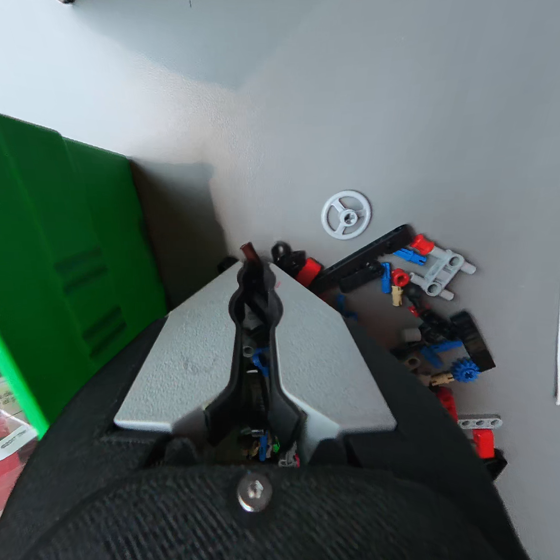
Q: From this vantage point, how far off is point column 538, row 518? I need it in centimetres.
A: Roughly 21.7 centimetres
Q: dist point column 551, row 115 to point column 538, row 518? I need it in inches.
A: Roughly 10.5 inches
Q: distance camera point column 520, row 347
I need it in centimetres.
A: Roughly 17.0 centimetres
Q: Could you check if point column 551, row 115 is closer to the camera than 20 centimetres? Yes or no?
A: Yes
